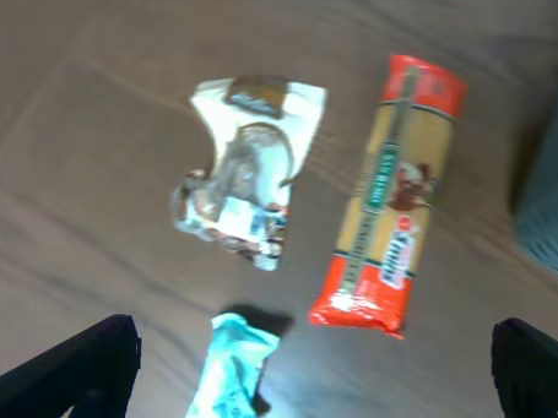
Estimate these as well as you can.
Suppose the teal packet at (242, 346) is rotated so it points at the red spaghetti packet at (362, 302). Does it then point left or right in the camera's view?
right
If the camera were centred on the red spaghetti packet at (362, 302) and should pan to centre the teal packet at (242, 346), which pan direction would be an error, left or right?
right
